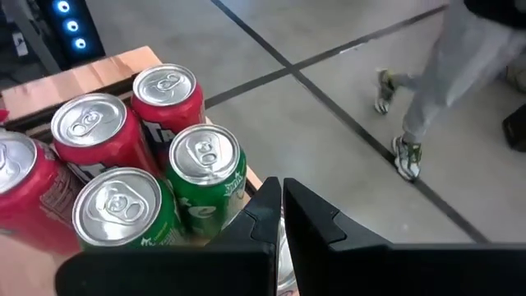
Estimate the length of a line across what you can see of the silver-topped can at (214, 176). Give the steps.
Real span ≈ 5.7 cm
Edge pixels: (174, 192), (246, 165)
Span in pixels = √((246 - 174)² + (192 - 165)²) = 77 px
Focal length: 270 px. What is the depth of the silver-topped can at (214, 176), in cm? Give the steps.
Depth = focal length · real span / span in pixels = 270 · 5.7 / 77 = 20.0 cm
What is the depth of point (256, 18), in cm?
235.4
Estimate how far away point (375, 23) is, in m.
2.474
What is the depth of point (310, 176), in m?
1.482
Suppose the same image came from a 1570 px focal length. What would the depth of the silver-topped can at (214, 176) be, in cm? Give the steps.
Depth = focal length · real span / span in pixels = 1570 · 5.7 / 77 = 116.2 cm
